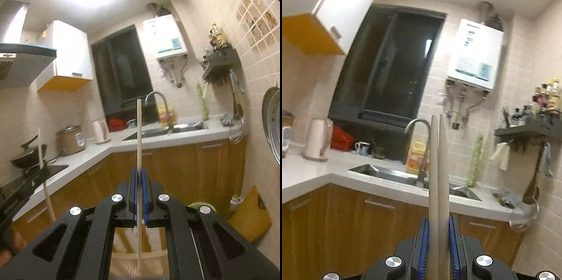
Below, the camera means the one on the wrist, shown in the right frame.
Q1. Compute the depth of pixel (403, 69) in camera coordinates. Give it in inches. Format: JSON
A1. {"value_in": 61.2}

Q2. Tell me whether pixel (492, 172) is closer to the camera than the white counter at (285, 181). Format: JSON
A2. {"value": false}

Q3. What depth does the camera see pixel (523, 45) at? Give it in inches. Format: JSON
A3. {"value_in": 53.0}

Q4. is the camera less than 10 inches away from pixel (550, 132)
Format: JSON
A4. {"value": false}

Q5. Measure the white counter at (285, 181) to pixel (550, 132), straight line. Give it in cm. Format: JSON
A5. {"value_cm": 109.6}

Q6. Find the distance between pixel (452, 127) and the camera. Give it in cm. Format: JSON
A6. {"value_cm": 147.7}

